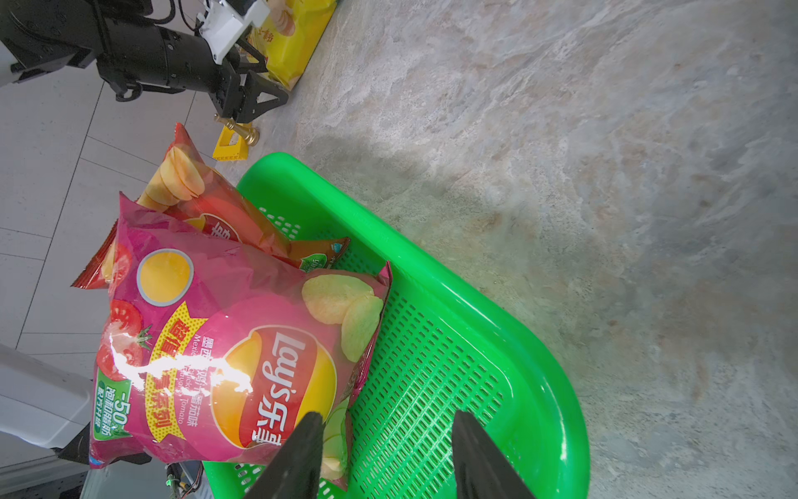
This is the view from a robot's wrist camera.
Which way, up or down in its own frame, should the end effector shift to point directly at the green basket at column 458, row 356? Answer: down
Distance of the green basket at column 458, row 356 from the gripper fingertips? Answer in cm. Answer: 17.1 centimetres
